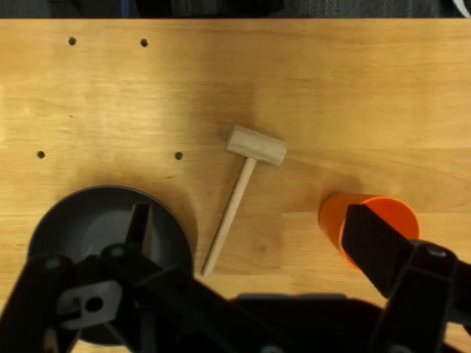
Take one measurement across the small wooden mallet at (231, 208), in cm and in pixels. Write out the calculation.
Actual size ≈ 17.8 cm
Edge pixels: (204, 275), (262, 134)
Apparent size = √((262 − 204)² + (275 − 134)²) = 152 px
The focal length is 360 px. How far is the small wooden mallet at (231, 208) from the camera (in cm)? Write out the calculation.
Depth = focal length × actual size / apparent size = 360 × 17.8 / 152 = 42.2 cm
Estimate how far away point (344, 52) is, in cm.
40.2
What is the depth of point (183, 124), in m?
0.412
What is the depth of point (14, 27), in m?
0.401
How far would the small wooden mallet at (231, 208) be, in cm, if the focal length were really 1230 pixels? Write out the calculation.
Depth = focal length × actual size / apparent size = 1230 × 17.8 / 152 = 144.0 cm
